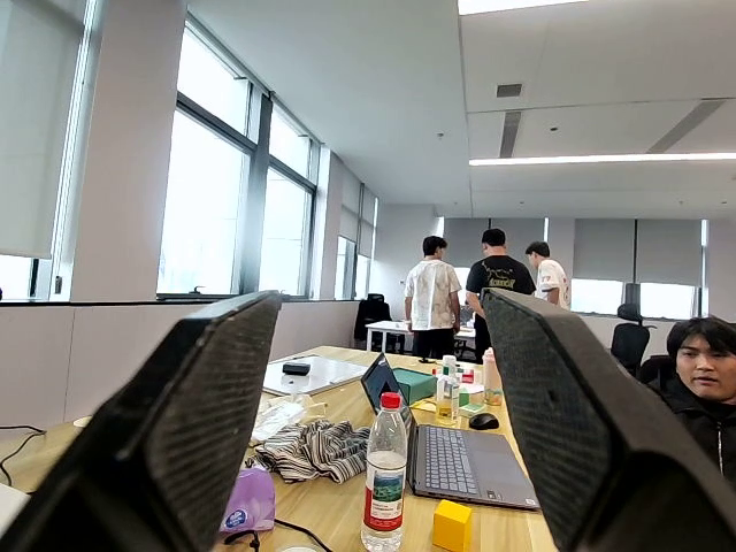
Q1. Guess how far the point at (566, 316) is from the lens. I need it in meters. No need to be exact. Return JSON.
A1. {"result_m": 0.07}

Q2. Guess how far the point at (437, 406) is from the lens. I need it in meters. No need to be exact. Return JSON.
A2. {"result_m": 1.12}

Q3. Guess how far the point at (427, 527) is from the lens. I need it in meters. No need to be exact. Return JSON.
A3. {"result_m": 0.59}

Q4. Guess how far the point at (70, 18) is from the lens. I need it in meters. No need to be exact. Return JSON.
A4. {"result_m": 1.73}

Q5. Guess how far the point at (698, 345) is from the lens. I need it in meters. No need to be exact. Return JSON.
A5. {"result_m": 1.02}

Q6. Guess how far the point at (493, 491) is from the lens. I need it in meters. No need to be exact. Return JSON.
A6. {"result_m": 0.70}

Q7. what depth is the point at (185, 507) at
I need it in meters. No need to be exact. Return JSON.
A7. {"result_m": 0.06}

